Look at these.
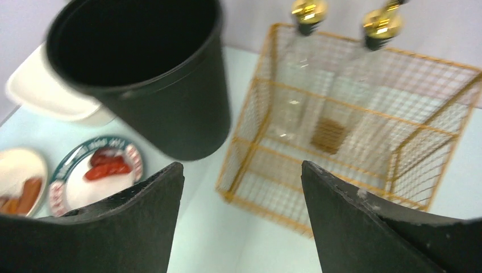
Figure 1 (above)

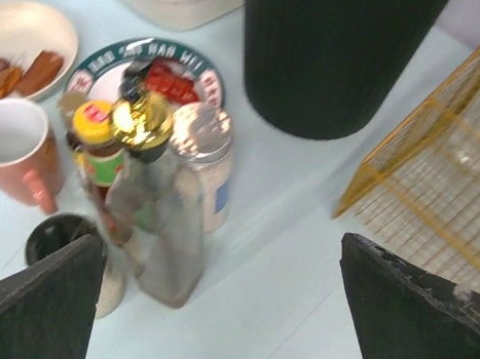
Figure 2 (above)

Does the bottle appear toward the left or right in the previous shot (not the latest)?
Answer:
Right.
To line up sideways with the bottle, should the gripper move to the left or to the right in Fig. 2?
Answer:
Left.
